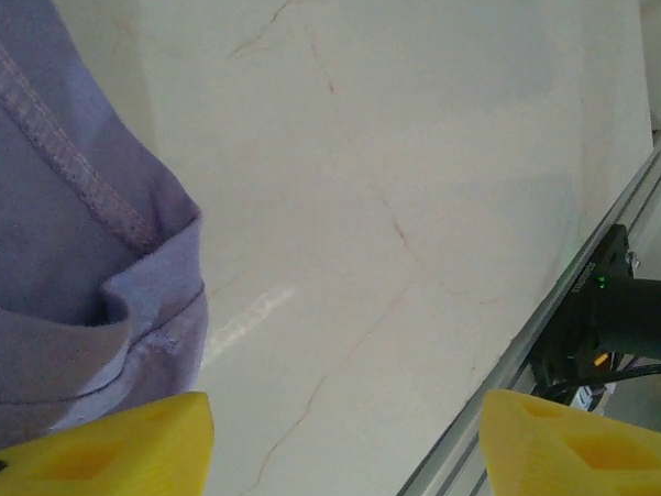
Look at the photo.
Input: Depth check: is the point at column 58, row 415 in front of the point at column 582, row 161 from the camera's point of view? True or false?
Output: True.
Input: Let me know the depth of the point at column 481, row 199. Answer in inches. Tell me briefly.
Output: About 10.1 in.
Input: Is the point at column 384, row 59 or the point at column 141, row 231 the nearer one? Tell me briefly.
Output: That would be the point at column 141, row 231.
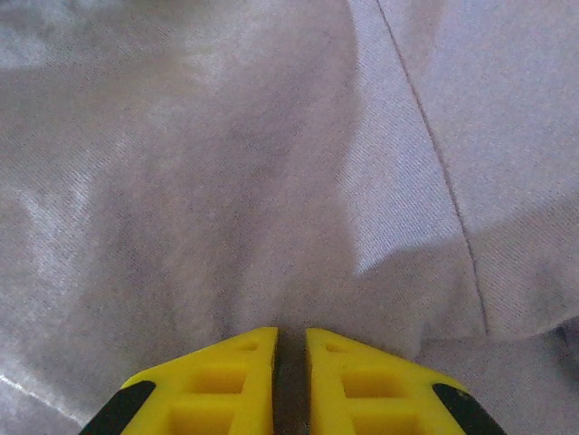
Input: Let me know the depth of the point at column 505, row 421. Answer in inches. Tell me briefly.
Output: About 3.2 in.
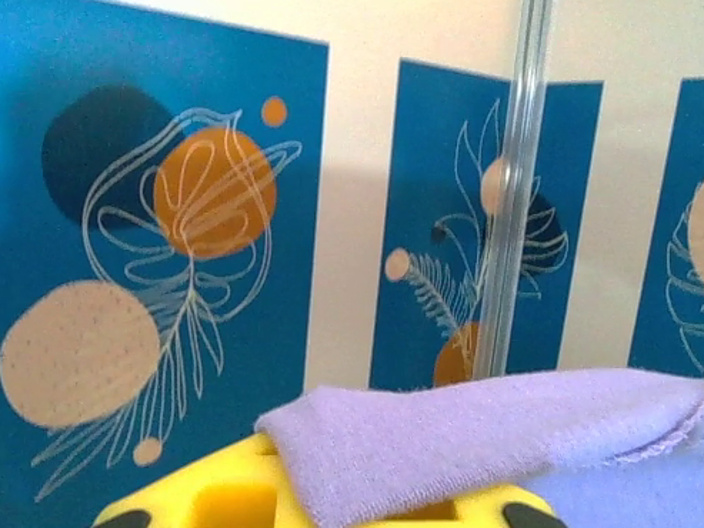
Input: Let me know the depth of the point at column 190, row 377. Answer in inches. Tell me briefly.
Output: About 27.9 in.
